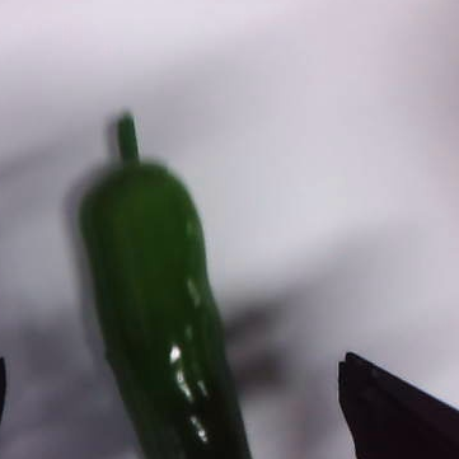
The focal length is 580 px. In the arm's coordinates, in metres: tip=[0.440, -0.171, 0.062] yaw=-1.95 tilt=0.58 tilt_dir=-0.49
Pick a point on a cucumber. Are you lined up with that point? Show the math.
Cucumber: at (165, 359)
Spot straight below the gripper: (169, 376)
Error right in the picture ≈ -0.001 m
Error up in the picture ≈ 0.004 m
Picture right, in the arm's axes = (cos(yaw), sin(yaw)) = (cos(-1.95), sin(-1.95)) = (-0.370, -0.929)
Picture up, in the arm's axes = (-sin(yaw), cos(yaw)) = (0.929, -0.370)
Move = error right × picture right + error up × picture up = -0.001 × (-0.370, -0.929) + 0.004 × (0.929, -0.370) = (0.004, -0.001) m
New position = tip + move = (0.440, -0.171) + (0.004, -0.001) = (0.444, -0.172) m
Distance to move = √(0.004² + (-0.001)²) = 0.004 m
Lined up (within 0.02 m)? 0.004 < 0.02, so yes
